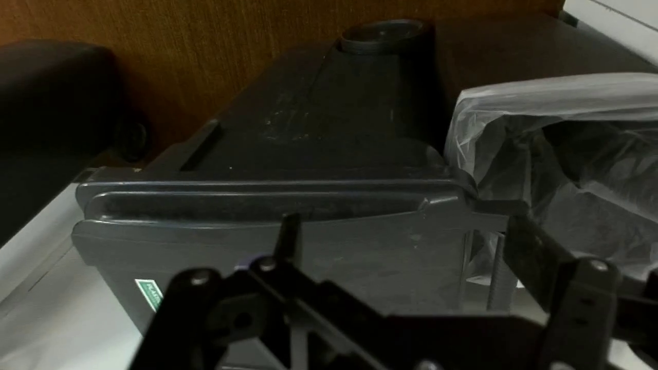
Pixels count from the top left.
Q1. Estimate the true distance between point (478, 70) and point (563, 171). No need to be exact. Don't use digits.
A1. Two hundred ninety-two millimetres

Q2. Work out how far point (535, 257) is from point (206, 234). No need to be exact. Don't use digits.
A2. Four hundred twenty-five millimetres

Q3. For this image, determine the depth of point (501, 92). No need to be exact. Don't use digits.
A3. Five hundred forty-six millimetres

